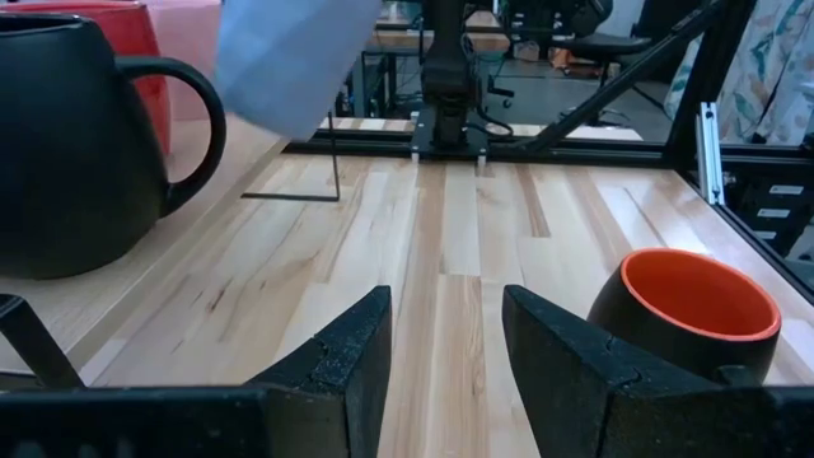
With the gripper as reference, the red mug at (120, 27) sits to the left.
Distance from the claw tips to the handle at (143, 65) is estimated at one hundred eighty-two millimetres.
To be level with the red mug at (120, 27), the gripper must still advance one hundred ninety millimetres.
